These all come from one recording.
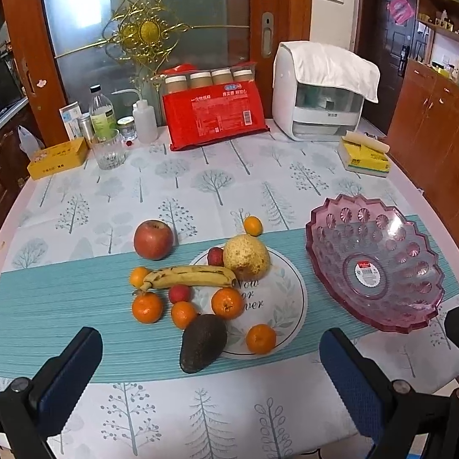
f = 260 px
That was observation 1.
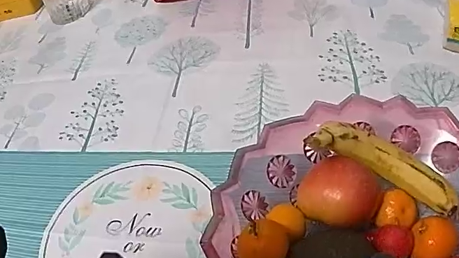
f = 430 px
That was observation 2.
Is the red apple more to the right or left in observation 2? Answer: right
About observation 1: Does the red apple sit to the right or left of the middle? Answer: left
